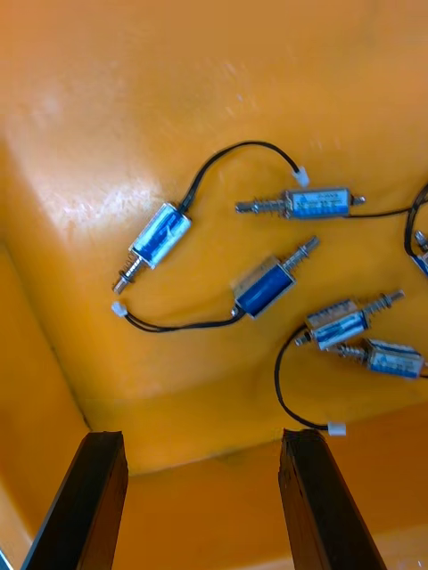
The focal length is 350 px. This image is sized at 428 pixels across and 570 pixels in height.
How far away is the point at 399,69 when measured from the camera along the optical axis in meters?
0.161

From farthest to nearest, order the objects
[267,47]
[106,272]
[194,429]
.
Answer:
[194,429], [106,272], [267,47]

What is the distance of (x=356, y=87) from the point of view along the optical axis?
0.164m

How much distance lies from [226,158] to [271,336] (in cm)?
9.9

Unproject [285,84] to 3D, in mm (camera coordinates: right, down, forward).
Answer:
(38, -90, 163)

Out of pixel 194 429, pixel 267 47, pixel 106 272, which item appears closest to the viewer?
pixel 267 47

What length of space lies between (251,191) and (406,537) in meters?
0.173

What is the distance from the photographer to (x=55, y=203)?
0.176m

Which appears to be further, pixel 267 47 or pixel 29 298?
pixel 29 298

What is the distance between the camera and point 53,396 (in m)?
0.189

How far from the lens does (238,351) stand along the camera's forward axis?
0.200 meters

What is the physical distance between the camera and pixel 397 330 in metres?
0.197

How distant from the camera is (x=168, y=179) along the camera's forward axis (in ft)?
0.570

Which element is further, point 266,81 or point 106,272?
point 106,272

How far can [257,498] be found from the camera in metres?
0.186

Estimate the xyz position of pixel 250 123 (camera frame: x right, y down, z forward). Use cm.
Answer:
(2.1, -7.4, 16.8)

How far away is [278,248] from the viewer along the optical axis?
184 millimetres

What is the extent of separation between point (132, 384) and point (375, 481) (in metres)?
0.139

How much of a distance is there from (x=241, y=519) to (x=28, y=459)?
0.109 meters

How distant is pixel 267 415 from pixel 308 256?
0.101 m

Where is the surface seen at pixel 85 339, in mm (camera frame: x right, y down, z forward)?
(-68, 36, 196)

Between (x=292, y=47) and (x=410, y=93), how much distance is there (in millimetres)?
60

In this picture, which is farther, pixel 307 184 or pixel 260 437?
pixel 260 437
